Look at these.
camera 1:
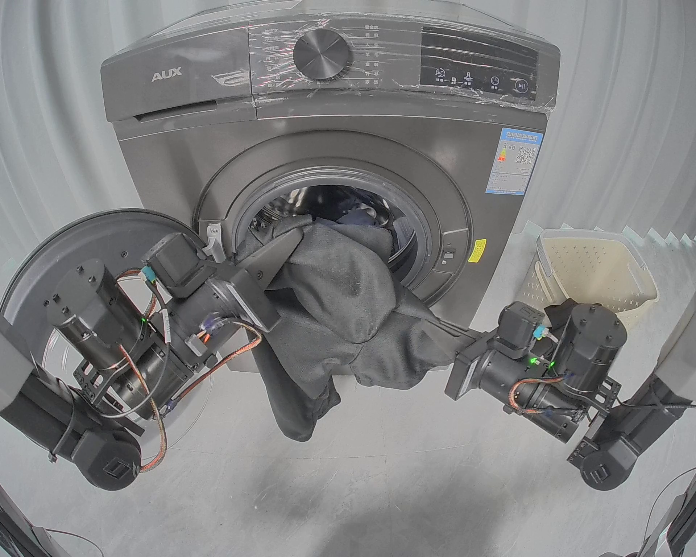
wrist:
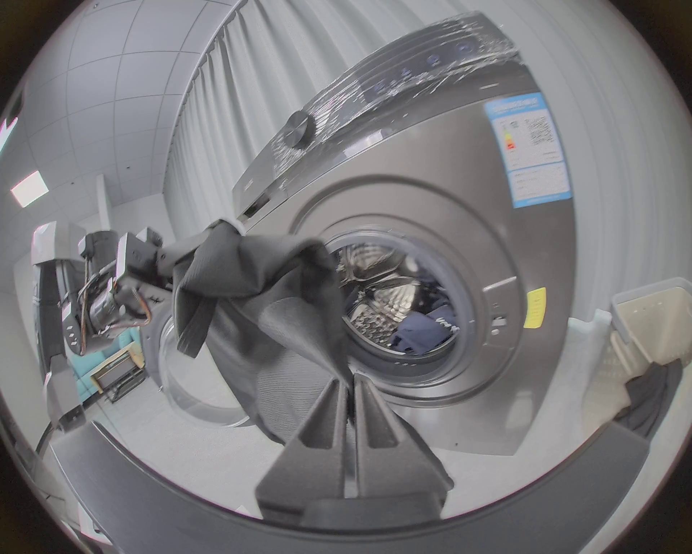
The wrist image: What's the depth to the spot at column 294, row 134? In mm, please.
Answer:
227 mm
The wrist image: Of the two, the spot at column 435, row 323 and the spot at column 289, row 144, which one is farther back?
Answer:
the spot at column 435, row 323
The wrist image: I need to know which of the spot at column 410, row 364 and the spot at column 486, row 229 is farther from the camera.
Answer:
the spot at column 410, row 364
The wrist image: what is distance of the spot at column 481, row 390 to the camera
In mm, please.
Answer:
246 mm
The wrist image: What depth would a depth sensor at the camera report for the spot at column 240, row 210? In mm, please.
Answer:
394 mm
